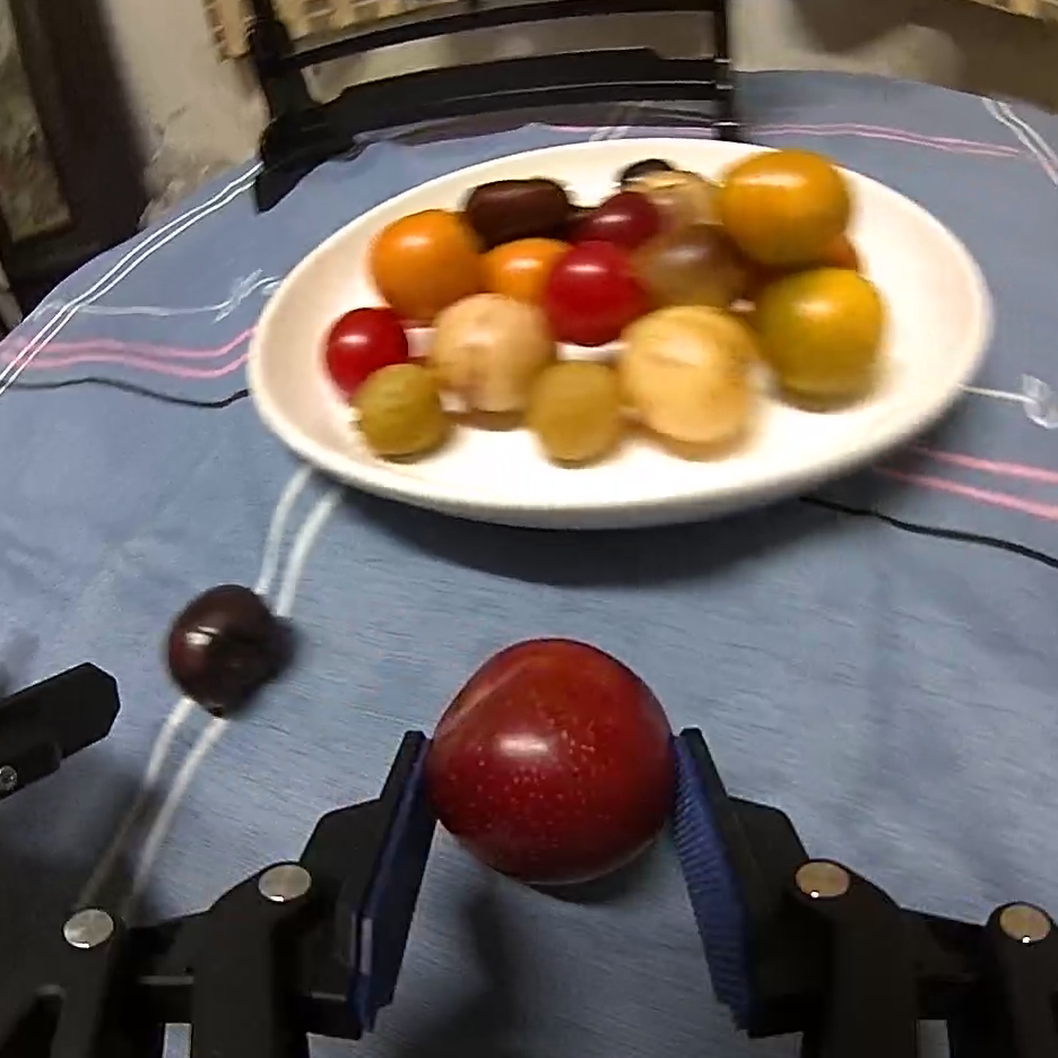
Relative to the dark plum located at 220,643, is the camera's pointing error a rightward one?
Yes.
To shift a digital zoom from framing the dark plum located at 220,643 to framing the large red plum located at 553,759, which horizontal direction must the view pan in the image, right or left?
Right.
